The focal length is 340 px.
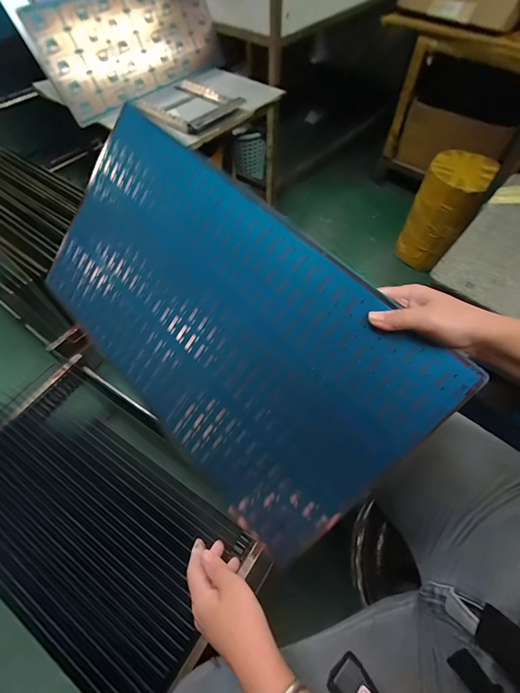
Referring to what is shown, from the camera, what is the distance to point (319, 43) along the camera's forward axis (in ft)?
4.874

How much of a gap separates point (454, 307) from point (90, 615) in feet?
2.097

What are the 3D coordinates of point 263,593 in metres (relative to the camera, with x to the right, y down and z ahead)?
(0.007, 0.463, 0.632)

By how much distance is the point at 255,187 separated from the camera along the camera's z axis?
4.187 ft

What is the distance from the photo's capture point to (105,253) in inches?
19.85

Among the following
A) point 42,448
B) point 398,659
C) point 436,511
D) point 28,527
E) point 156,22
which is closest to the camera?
point 398,659

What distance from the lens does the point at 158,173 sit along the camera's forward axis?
1.527 ft

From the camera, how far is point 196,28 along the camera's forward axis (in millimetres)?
954

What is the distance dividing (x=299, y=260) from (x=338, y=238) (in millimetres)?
1172

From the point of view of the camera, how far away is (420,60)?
1112 millimetres

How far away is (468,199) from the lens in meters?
1.032

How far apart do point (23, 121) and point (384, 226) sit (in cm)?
157.2

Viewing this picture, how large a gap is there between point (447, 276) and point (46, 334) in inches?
38.78

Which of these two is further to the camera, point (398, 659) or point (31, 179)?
point (31, 179)

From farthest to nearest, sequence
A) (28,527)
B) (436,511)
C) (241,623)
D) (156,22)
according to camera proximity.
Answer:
(156,22) → (28,527) → (436,511) → (241,623)

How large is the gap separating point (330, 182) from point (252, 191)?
0.445 metres

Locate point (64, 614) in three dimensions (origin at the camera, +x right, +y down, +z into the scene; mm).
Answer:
(-288, 395, 497)

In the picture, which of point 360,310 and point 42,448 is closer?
point 360,310

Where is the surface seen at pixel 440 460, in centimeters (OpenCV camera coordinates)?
(24.7, 15.7, 46.1)

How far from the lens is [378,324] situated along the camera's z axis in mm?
339

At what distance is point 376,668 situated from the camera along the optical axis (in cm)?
37.7

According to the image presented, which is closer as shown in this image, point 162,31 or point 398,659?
point 398,659

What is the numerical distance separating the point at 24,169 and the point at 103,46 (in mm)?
402
